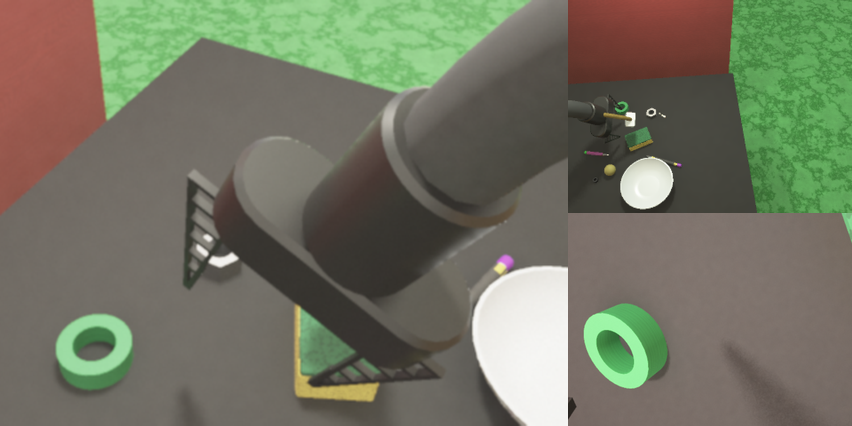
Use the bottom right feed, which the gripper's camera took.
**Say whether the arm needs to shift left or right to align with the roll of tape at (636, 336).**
My answer: left.

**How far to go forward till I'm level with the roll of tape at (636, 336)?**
3.0 in forward.

